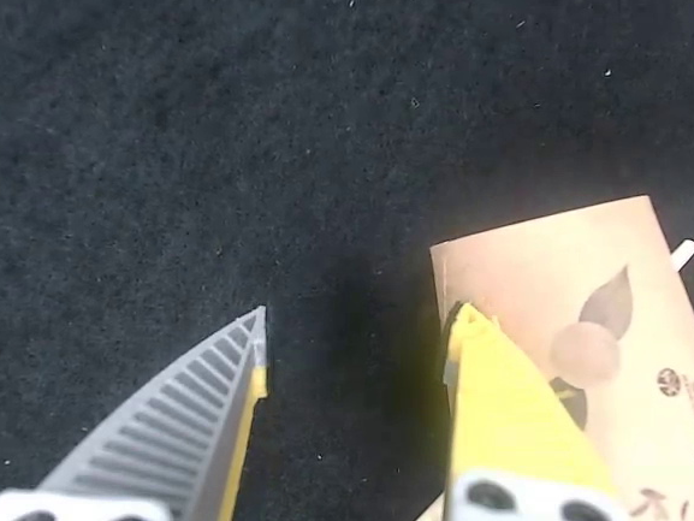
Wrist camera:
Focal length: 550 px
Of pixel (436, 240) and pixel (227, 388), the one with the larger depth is pixel (436, 240).
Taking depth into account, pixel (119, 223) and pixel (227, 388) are 3 inches apart.
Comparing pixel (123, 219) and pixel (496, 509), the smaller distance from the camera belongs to pixel (496, 509).
